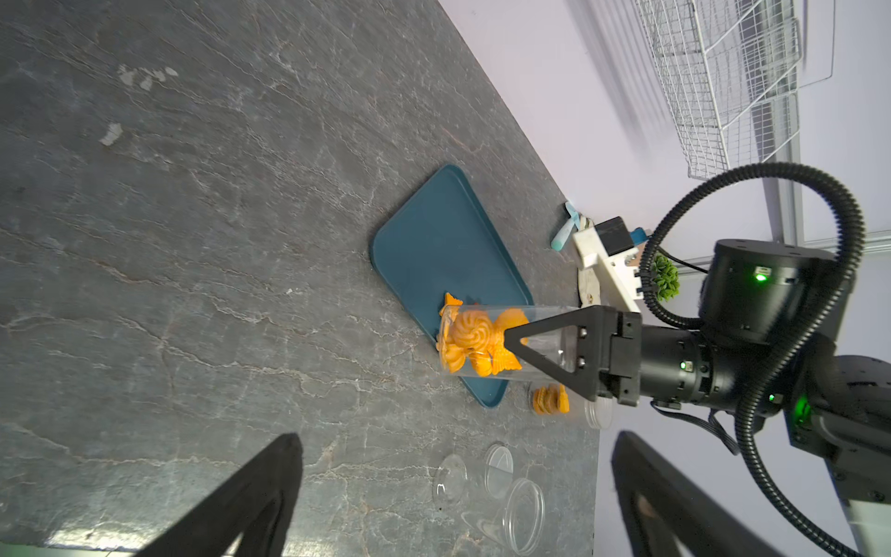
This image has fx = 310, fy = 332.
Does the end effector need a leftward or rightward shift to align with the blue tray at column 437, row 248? left
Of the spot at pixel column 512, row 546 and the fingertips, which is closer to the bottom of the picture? the spot at pixel column 512, row 546
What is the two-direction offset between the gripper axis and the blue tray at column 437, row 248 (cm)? 1.5 cm left, 7.9 cm down
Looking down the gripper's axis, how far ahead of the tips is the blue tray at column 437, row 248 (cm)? 34.3 cm
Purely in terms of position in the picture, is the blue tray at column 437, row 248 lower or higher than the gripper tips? higher
